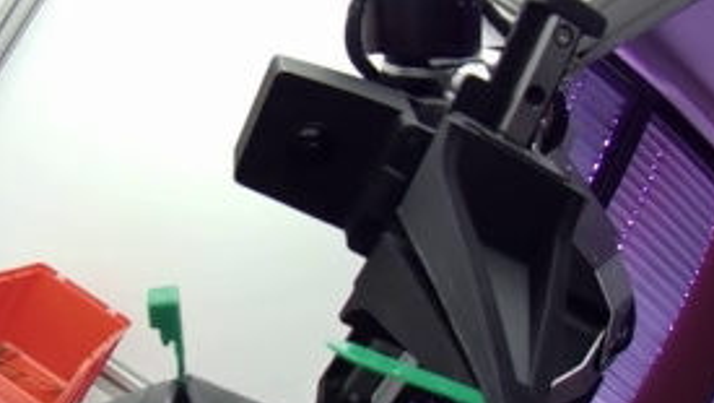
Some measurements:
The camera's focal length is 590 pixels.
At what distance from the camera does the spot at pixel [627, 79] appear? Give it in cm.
268.3 cm

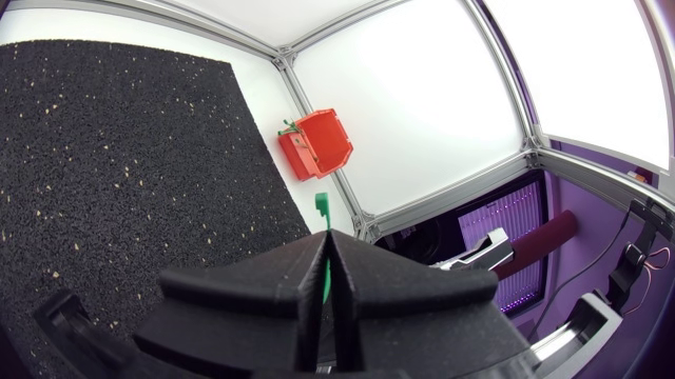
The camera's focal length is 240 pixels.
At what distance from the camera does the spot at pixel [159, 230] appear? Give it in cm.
20.4 cm

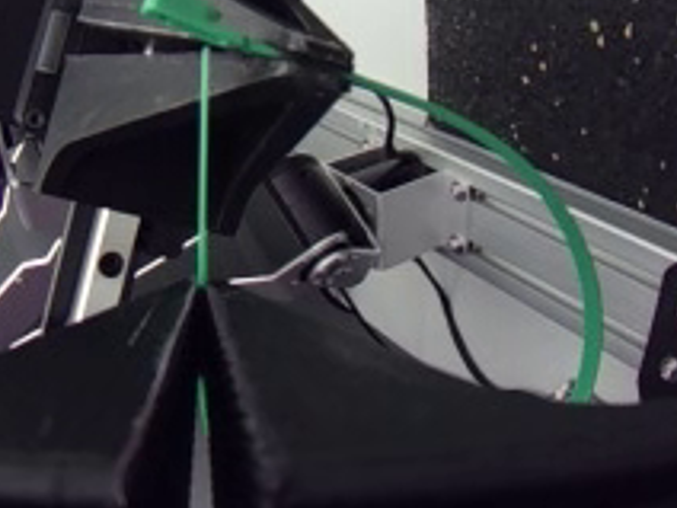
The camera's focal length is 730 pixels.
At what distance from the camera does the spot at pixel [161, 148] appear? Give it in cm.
15.3 cm

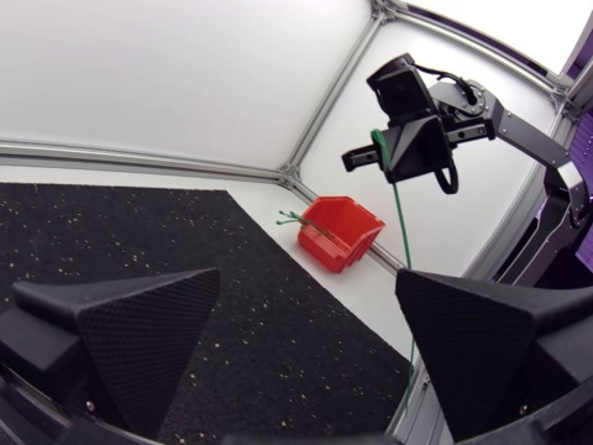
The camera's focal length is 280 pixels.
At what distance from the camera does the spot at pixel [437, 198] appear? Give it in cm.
76.4 cm

